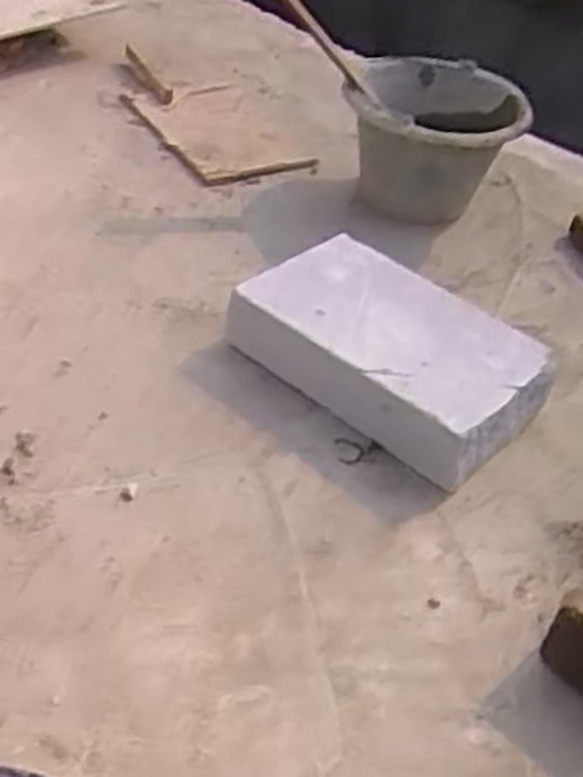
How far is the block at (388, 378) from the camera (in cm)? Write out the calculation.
Edge pixels: (271, 267), (517, 436)
True size ≈ 32.8 cm
Size in pixels = √((517 − 271)² + (436 − 267)²) = 298 px
Focal length ≈ 940 px
Distance = focal length × true size ÷ size in pixels = 940 × 32.8 ÷ 298 = 103.5 cm
